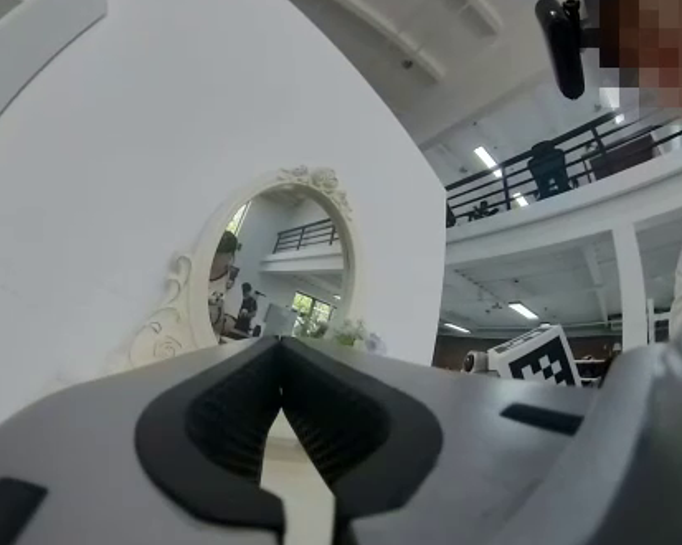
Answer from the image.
Operator: depth of the spot at column 423, row 232
Robot: ~119.1 cm
Operator: Measure the straight-line distance from the spot at column 289, row 327 to the spot at column 423, row 232.
Robot: ~78.8 cm
Operator: i need the depth for the spot at column 289, row 327
Robot: ~73.4 cm
Operator: Tell me which of the spot at column 203, row 222 and the spot at column 487, row 136 sits nearer to the lens.
Robot: The spot at column 203, row 222
Operator: For this photo, is the spot at column 390, row 238 or the spot at column 212, row 286 closer to the camera?
Robot: The spot at column 212, row 286
Operator: What depth does the camera see the spot at column 73, row 106 at?
Robot: ~34.7 cm
